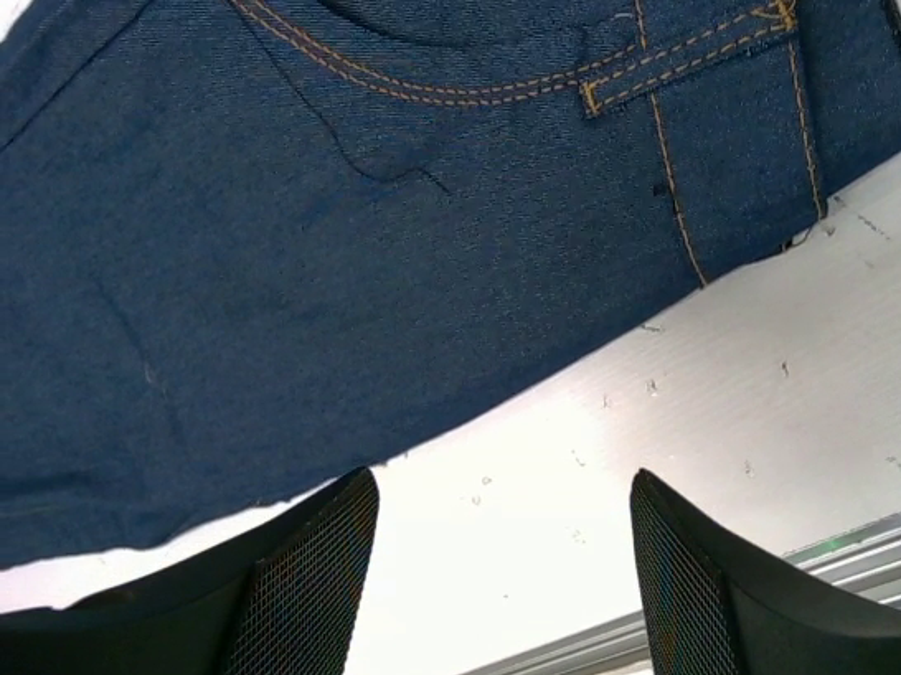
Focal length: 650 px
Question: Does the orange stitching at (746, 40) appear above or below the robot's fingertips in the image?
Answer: In the image, the orange stitching at (746, 40) is above the robot's fingertips.

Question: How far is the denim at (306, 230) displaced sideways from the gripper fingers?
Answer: 8 centimetres left or so.

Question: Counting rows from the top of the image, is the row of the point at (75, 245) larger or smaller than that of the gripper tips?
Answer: The row number is smaller for the point at (75, 245).

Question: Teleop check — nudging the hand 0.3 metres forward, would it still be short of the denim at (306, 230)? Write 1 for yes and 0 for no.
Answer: 0

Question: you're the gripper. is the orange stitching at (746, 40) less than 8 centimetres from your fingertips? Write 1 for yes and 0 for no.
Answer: 0

